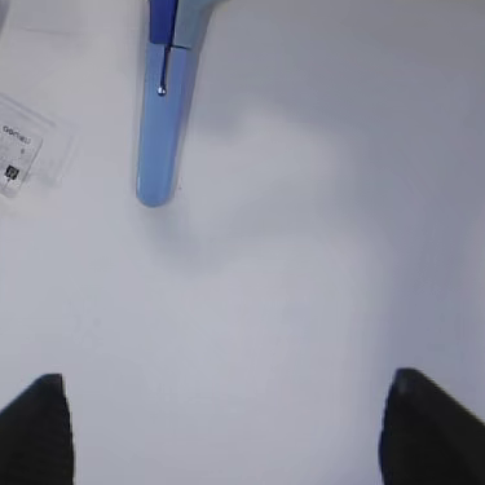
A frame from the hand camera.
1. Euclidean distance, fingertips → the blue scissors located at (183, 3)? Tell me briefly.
Distance is 0.19 meters.
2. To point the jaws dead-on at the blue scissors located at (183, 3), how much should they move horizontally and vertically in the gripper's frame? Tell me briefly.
It's 0.01 meters to the left and 0.06 meters up.
